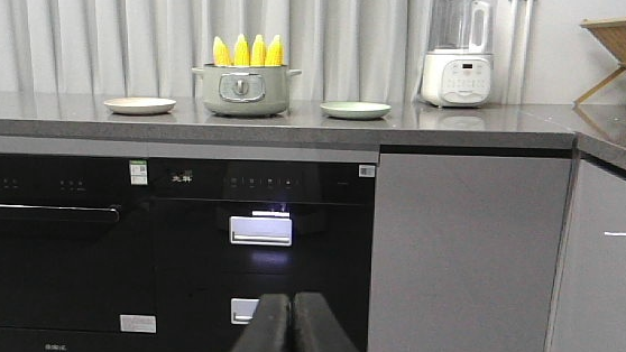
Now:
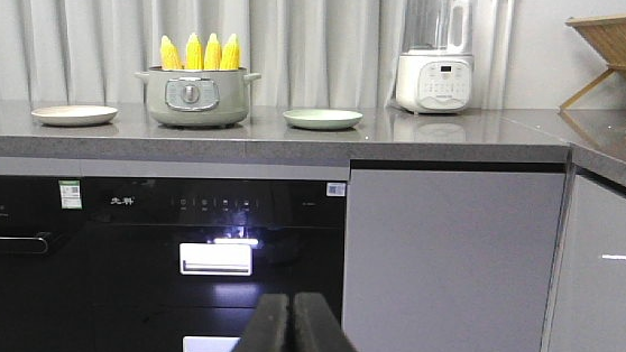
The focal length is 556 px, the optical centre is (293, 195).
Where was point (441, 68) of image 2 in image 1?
[463, 66]
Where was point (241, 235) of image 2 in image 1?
[283, 210]
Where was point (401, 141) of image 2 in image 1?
[424, 129]
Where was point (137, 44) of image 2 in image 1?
[188, 44]
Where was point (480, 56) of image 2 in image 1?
[500, 55]
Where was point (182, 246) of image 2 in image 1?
[231, 218]
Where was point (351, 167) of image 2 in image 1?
[380, 151]
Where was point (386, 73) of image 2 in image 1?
[413, 70]
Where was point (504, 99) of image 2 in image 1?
[522, 94]
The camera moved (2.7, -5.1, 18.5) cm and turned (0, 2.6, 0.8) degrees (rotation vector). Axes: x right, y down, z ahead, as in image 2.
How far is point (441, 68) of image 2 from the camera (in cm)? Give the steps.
In image 1: (463, 66)
Lens distortion: small
Corrected for the turn = (463, 66) rotated by (0, -2.6, -0.8) degrees = (434, 65)
Parallax in x = 434 − 441 = -7 px, too small to triangulate
Depth ≈ 155.2 cm
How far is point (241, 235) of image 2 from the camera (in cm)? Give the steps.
In image 1: (283, 210)
Lens distortion: small
Corrected for the turn = (283, 210) rotated by (0, -2.6, -0.8) degrees = (258, 210)
Parallax in y = 210 − 235 = -25 px
Pixels from centre = 210 − 195 = 15 px
Depth = (focal length × move down − pixels from centre × move ahead) ÷ parallax = (556 × (-5.1) − 15 × 18.5) ÷ (-25) = (-2835.6 − 277.5) ÷ (-25) = -3113.1 ÷ (-25) = 124.5 cm
